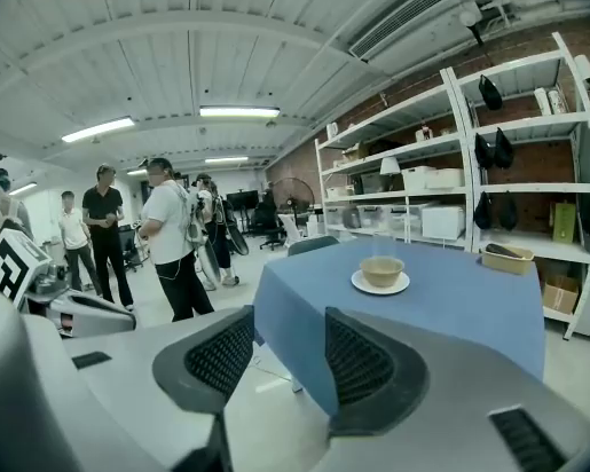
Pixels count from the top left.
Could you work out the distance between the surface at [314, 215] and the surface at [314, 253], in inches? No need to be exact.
That's roughly 99 inches.
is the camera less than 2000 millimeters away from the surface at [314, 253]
yes
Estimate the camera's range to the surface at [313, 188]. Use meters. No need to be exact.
3.92 meters.
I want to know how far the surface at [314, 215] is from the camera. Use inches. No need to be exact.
I'd say 127 inches.
